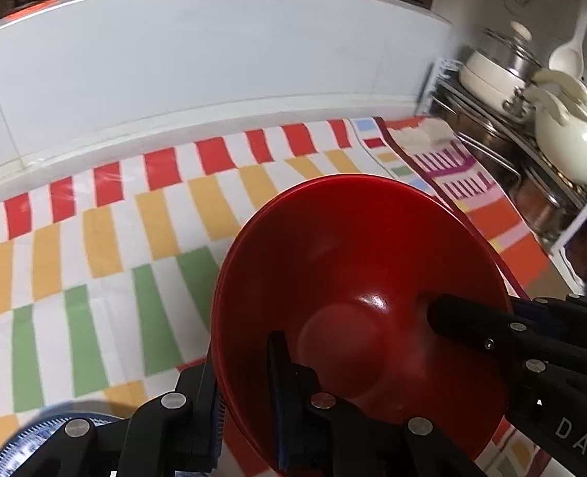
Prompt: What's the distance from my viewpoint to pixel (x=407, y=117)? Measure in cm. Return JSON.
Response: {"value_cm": 57}

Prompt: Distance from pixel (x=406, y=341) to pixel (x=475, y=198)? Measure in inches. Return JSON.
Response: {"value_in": 17}

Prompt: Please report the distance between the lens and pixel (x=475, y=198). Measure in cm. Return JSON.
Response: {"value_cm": 46}

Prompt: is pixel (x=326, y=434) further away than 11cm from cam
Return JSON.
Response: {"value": false}

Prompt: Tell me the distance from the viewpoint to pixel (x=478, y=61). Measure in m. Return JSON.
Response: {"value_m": 0.43}

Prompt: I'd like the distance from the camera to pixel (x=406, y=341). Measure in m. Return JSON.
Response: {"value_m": 0.13}

